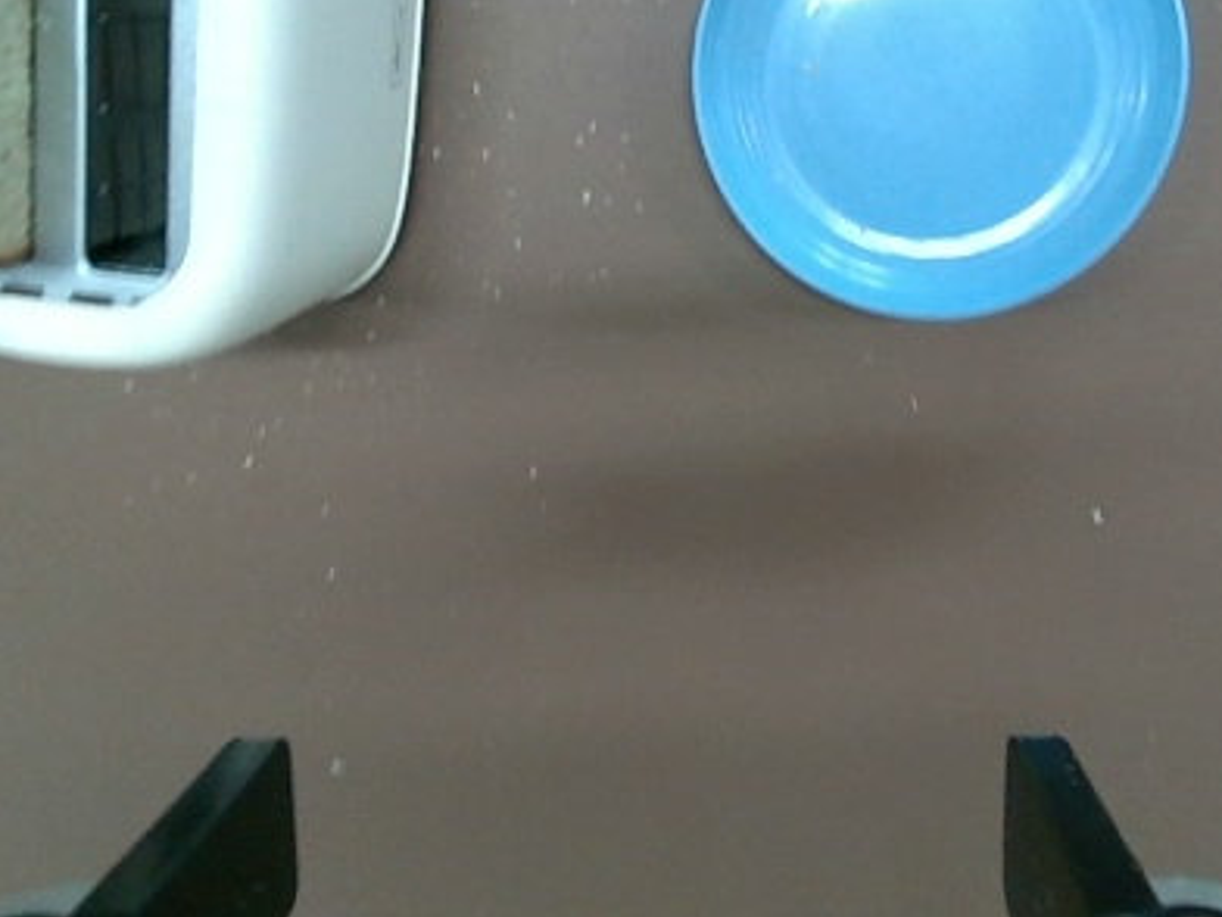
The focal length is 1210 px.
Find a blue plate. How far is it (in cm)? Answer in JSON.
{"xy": [946, 45], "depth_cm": 49.9}
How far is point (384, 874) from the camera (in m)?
0.595
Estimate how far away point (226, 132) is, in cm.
35.8
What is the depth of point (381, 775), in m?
0.583
